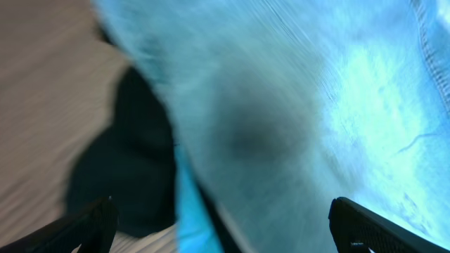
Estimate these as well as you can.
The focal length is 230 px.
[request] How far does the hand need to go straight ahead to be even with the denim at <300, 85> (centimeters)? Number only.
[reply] 7.4
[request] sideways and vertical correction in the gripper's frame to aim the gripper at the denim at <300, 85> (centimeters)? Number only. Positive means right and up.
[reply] (5.0, 3.3)
